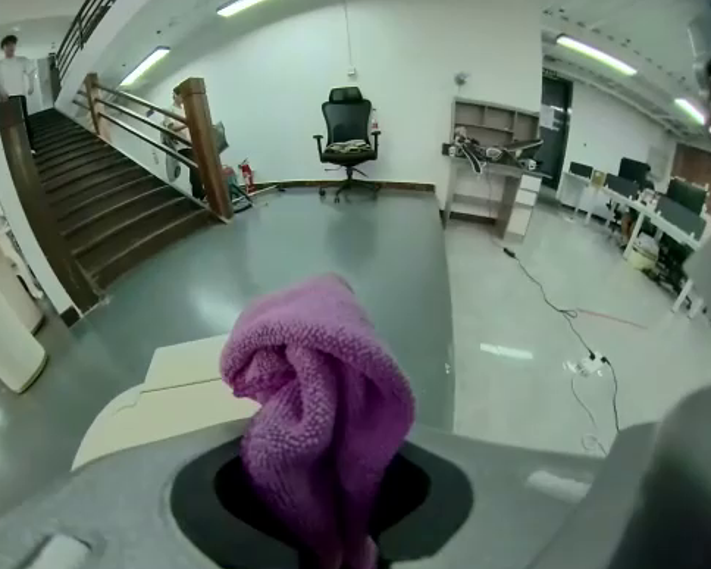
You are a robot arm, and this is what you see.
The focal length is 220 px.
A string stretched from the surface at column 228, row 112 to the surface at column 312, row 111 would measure 132 centimeters.
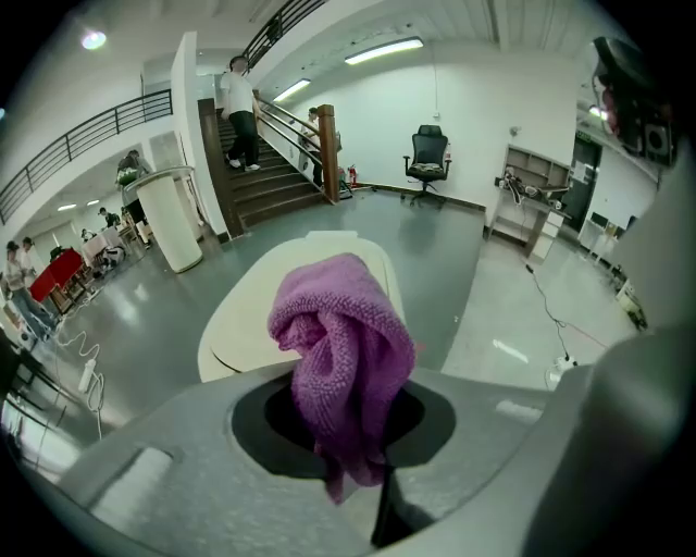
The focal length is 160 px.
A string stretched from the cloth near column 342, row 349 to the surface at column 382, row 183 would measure 339 centimeters.
